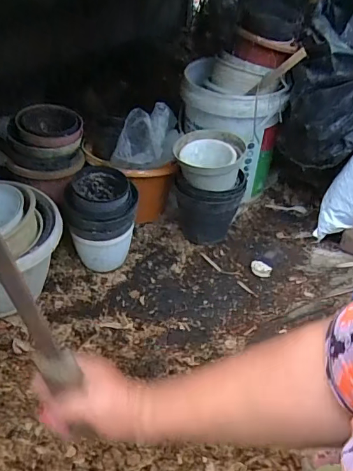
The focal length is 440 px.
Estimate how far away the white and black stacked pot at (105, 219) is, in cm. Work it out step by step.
Endpoints: (100, 166), (100, 273)
True size ≈ 26.2 cm
Size in pixels = 273 − 166 = 107 px
Distance = focal length × true size / size in pixels = 440 × 26.2 / 107 = 107.7 cm
